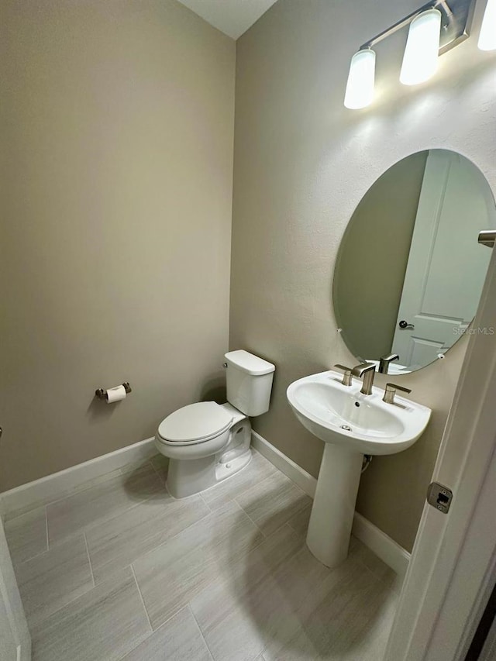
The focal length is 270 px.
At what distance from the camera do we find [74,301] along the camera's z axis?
143 centimetres

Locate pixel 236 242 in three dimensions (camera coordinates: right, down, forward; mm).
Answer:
(-79, -619, 1892)

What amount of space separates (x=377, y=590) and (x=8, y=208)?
233 centimetres

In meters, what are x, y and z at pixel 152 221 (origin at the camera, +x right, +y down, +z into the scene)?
(-0.56, -0.64, 1.58)

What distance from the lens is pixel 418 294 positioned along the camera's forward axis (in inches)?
42.8

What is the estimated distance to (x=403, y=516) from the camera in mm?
1203

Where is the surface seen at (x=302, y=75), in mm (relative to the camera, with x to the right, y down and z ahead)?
(271, -1264, 1339)

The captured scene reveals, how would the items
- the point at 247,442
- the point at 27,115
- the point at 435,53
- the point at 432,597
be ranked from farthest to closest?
the point at 247,442 → the point at 27,115 → the point at 435,53 → the point at 432,597

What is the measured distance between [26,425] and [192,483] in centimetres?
94

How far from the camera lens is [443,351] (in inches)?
39.2

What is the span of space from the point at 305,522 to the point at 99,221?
1.95m

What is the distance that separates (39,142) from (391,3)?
1.54m

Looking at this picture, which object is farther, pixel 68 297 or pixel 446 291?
pixel 68 297

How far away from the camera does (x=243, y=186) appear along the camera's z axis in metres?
1.76

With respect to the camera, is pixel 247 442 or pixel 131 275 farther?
pixel 247 442

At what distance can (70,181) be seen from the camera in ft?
4.33

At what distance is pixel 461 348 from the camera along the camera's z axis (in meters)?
0.96

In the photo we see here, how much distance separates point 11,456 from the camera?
1.41 metres

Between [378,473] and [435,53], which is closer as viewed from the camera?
[435,53]

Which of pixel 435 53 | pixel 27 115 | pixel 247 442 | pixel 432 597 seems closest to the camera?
pixel 432 597

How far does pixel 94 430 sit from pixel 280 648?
136 centimetres

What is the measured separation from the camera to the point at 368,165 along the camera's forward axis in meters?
1.15

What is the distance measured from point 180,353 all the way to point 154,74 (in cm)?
159
